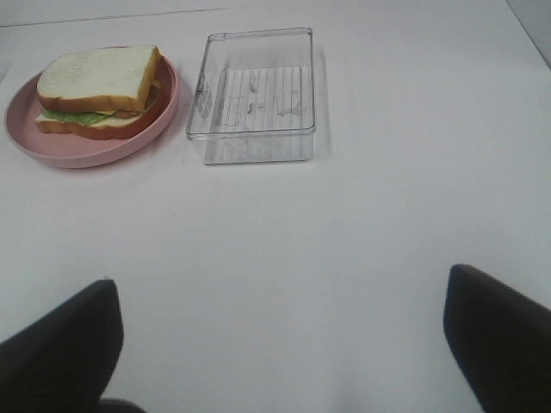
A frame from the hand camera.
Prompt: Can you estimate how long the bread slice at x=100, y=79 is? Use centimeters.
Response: I'd guess 13.7 cm.

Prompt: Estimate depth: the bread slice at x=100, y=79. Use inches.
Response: It's 19.6 in away.

